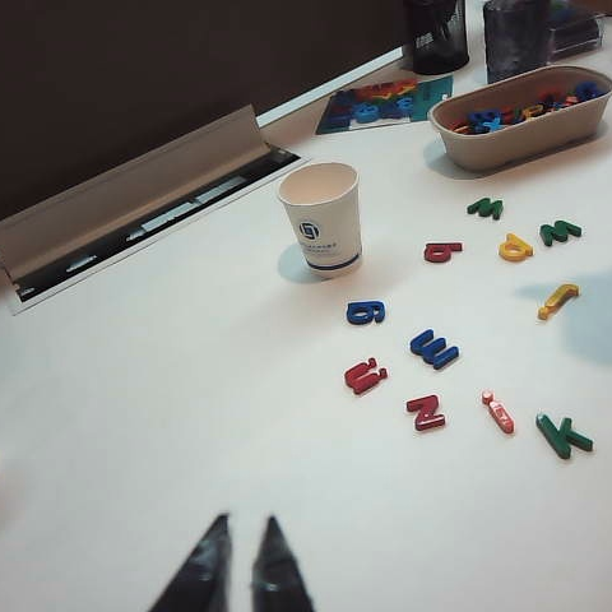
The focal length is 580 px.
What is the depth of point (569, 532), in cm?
31.2
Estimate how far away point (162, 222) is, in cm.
69.5
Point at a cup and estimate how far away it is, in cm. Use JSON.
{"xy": [314, 188], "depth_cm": 53.2}
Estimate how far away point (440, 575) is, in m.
0.310
